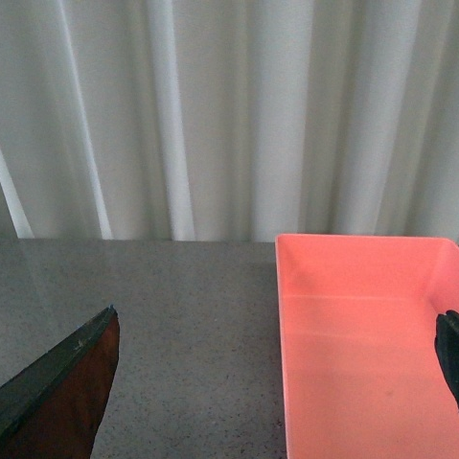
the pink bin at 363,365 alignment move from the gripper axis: 141 mm right and 298 mm down
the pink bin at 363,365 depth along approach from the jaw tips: 244 mm
